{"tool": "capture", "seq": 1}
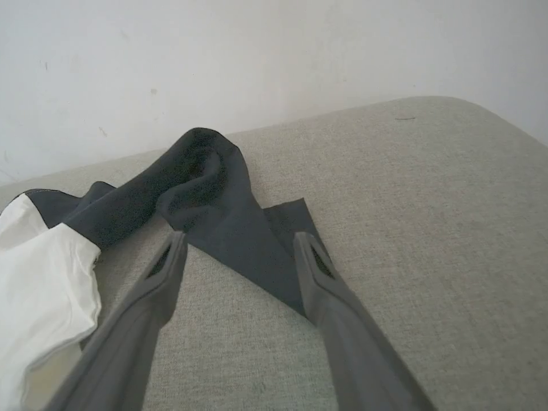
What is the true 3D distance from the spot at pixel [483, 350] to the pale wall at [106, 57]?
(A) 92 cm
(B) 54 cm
(B) 54 cm
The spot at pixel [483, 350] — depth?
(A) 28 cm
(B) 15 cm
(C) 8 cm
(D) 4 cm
(B) 15 cm
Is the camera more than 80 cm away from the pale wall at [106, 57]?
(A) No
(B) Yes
(A) No
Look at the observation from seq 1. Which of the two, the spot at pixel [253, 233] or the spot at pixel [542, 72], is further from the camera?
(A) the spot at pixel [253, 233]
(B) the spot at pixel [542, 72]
(B) the spot at pixel [542, 72]
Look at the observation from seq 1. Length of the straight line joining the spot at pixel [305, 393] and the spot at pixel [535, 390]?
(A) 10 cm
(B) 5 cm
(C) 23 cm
(A) 10 cm
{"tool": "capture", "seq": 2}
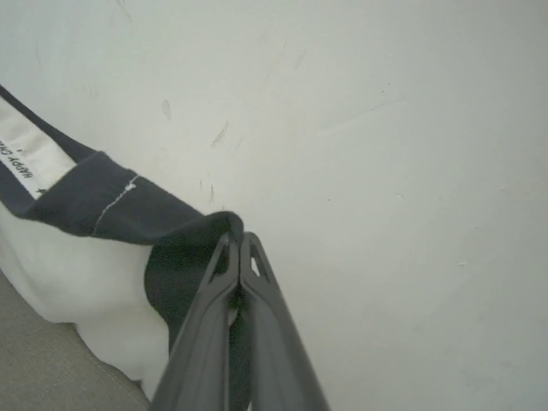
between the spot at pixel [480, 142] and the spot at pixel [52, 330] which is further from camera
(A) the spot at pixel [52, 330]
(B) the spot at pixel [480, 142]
(A) the spot at pixel [52, 330]
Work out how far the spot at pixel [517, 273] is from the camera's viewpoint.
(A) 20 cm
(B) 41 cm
(A) 20 cm
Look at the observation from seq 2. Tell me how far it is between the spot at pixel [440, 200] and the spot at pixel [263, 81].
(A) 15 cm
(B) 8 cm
(A) 15 cm
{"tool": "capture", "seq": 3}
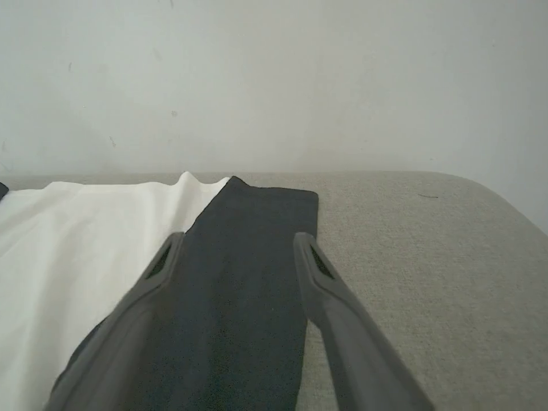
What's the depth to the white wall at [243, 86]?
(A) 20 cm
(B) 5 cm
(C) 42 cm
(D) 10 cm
(C) 42 cm
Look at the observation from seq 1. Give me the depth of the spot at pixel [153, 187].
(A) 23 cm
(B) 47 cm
(A) 23 cm
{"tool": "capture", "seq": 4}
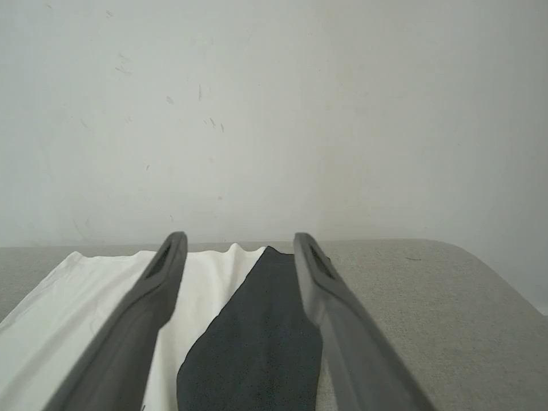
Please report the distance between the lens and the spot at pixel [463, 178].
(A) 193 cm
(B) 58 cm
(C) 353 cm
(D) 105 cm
(B) 58 cm
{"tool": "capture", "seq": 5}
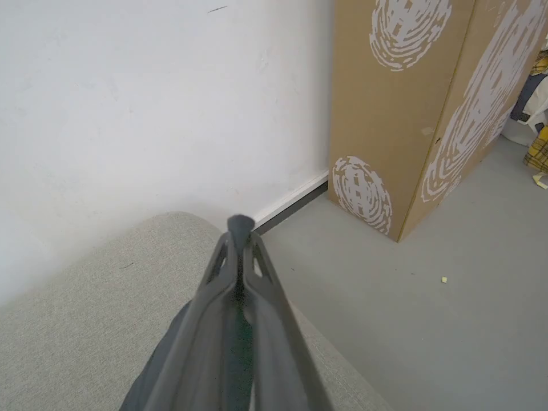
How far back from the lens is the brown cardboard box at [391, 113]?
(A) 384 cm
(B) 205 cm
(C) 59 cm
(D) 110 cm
(C) 59 cm
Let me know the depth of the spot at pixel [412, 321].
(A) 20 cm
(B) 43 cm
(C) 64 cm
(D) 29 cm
(C) 64 cm
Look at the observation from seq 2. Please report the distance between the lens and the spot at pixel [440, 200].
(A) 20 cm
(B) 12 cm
(A) 20 cm
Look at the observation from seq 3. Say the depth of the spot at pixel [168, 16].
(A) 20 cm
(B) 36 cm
(B) 36 cm
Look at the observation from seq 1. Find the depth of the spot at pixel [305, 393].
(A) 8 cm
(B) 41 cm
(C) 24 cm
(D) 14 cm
(D) 14 cm
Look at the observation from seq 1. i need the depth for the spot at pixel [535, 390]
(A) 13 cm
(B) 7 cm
(A) 13 cm
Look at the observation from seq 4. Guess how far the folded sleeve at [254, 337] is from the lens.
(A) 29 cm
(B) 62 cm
(A) 29 cm
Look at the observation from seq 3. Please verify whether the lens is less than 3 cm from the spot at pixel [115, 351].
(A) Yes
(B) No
(B) No
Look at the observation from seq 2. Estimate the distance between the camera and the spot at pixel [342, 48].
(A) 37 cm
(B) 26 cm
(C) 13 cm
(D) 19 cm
(D) 19 cm
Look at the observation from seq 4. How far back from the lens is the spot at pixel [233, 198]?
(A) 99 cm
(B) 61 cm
(B) 61 cm
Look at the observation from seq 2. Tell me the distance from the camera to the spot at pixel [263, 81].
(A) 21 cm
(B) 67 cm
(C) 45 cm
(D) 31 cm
(A) 21 cm
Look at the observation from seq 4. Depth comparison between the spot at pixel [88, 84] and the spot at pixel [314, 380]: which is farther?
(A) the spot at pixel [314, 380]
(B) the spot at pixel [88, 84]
(B) the spot at pixel [88, 84]
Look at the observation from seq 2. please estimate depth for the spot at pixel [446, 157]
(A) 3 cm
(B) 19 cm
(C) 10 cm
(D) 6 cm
(B) 19 cm
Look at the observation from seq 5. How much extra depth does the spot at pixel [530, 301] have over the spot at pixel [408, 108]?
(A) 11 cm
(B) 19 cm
(A) 11 cm
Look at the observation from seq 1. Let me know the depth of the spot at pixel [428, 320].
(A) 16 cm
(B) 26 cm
(A) 16 cm
